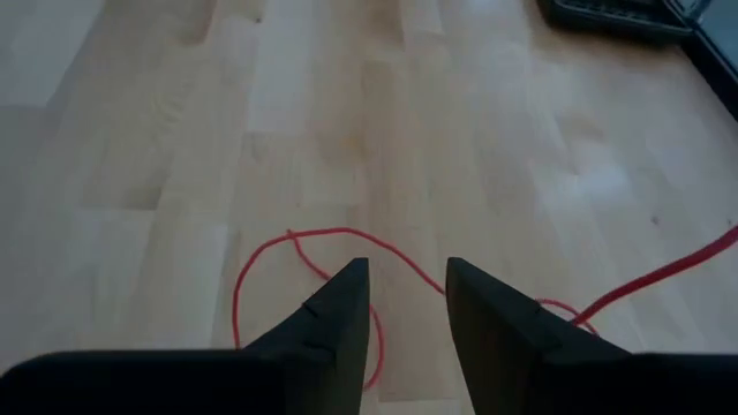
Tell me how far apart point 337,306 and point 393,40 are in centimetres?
32.8

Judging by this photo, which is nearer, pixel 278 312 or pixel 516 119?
pixel 278 312

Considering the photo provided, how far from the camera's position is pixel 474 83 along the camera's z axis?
0.336m

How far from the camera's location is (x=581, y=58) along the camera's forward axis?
389 millimetres

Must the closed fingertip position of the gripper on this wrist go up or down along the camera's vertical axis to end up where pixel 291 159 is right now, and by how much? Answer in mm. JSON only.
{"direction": "up", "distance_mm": 53}

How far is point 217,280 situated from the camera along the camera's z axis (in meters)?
0.207

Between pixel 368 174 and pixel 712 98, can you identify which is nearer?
pixel 368 174

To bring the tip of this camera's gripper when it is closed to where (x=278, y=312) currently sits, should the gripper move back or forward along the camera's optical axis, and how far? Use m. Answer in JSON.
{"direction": "forward", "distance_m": 0.095}

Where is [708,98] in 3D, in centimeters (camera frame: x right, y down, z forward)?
(35.7, -11.7, 39.2)

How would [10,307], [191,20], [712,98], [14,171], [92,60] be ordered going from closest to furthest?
[10,307], [14,171], [92,60], [191,20], [712,98]

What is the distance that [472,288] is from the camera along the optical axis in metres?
0.083

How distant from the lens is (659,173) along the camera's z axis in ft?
1.042

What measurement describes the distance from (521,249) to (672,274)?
11.5 cm

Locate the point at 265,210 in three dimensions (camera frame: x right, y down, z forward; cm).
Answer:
(-6.7, 0.1, 23.5)

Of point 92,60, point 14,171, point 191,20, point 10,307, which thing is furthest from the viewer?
point 191,20

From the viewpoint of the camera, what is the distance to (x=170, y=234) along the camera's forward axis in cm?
21.6

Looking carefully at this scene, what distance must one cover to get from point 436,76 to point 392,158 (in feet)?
0.354

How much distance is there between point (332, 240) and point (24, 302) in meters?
0.159

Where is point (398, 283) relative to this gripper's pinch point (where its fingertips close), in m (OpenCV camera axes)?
(0.005, 0.026, 0.116)

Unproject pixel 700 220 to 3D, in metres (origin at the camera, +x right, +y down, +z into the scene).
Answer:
(0.264, 0.009, 0.297)

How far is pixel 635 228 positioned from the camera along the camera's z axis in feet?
0.921

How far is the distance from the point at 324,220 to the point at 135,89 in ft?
0.563

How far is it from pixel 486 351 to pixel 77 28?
0.372 metres

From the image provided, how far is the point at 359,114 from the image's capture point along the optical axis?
29.1cm

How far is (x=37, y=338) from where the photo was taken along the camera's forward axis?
0.178 m

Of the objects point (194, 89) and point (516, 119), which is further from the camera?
point (516, 119)

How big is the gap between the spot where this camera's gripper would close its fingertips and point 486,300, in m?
0.035
